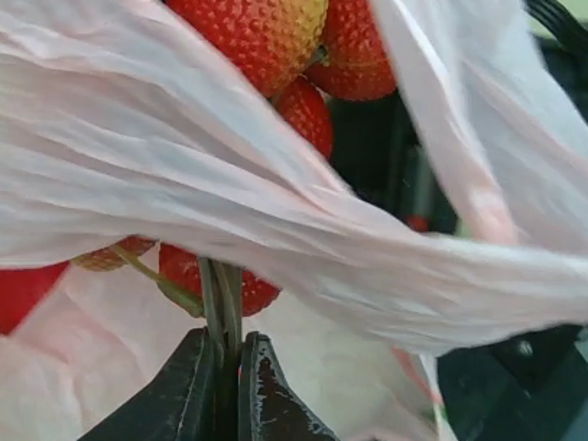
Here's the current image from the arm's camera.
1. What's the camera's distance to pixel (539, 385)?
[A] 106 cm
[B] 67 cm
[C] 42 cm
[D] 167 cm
[C] 42 cm
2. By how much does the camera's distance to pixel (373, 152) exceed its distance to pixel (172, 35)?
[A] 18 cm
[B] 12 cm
[B] 12 cm
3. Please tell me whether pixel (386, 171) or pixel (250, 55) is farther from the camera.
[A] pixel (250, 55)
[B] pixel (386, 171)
[B] pixel (386, 171)
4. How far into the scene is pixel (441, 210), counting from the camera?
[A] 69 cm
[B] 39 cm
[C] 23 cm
[C] 23 cm
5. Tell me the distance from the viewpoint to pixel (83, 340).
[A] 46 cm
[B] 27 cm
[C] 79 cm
[B] 27 cm
